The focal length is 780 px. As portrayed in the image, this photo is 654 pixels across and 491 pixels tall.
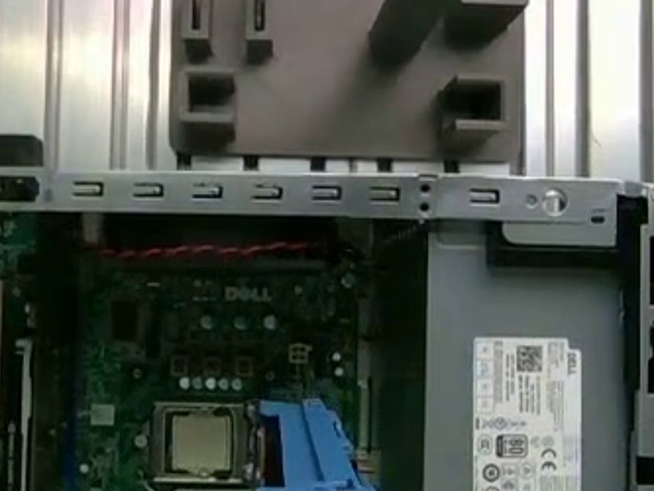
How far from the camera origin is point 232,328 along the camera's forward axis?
0.44m

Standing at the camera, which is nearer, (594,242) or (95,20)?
(594,242)

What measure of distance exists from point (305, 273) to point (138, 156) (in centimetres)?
12.0

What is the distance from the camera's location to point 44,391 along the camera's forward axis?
36.8cm

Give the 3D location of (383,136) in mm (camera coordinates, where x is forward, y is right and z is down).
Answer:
(463, 33, -63)

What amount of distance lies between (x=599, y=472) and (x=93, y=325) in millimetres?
273

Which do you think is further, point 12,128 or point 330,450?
point 12,128

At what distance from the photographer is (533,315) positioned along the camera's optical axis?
30.9 centimetres

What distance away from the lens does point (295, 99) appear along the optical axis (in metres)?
0.46

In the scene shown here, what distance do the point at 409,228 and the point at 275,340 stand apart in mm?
131

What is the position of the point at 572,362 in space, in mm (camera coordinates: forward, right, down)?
(309, 95, 46)

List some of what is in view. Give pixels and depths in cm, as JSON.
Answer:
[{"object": "motherboard", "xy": [175, 385], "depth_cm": 43.1}, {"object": "grey power supply", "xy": [527, 405], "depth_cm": 30.7}]

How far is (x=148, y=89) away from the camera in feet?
1.49

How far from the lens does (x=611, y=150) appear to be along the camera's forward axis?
18.96 inches

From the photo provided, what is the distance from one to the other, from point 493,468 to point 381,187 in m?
0.12

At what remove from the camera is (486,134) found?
439 millimetres

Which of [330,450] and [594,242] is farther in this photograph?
[594,242]

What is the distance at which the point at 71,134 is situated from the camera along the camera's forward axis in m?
0.45
